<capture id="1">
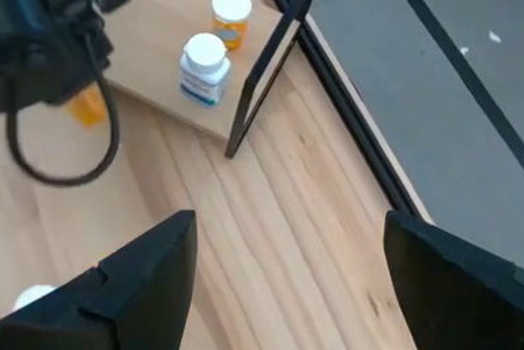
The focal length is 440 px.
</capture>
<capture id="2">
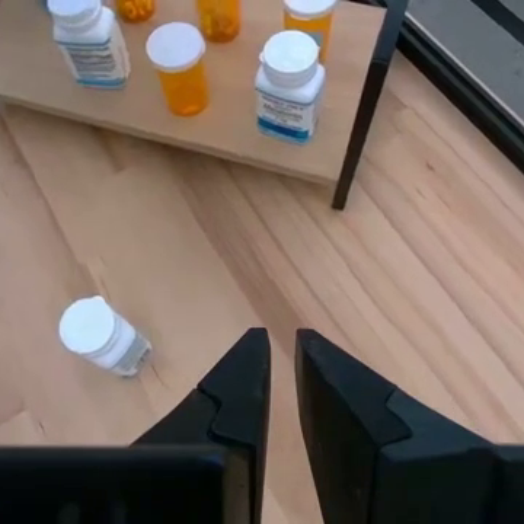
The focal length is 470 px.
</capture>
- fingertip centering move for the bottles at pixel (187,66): left 2.0 inches, up 2.8 inches
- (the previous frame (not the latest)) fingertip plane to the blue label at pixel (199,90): 15.3 inches
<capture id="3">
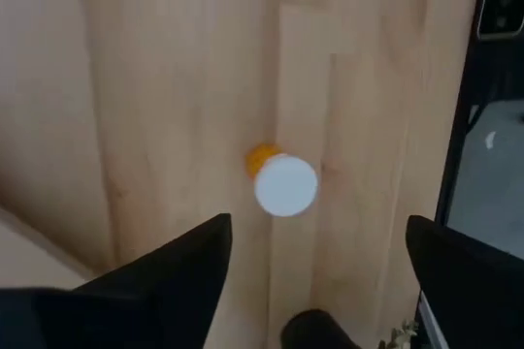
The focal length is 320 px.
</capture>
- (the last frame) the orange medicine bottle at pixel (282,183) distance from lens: 8.7 inches
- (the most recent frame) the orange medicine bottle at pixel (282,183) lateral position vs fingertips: left 0.8 inches
